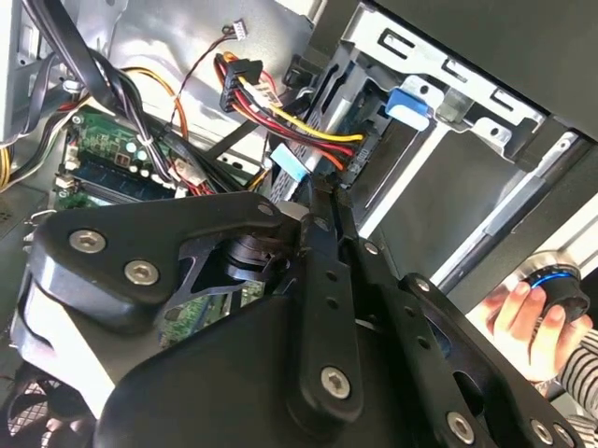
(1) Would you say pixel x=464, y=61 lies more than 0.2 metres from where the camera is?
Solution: no
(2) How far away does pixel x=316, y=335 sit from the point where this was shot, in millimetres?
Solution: around 70 millimetres
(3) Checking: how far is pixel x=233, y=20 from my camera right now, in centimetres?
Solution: around 26.2 centimetres
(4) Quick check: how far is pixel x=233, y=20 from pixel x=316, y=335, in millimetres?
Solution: around 258 millimetres
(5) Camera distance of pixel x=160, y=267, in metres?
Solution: around 0.074 metres
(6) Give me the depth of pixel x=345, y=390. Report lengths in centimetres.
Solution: around 6.2 centimetres
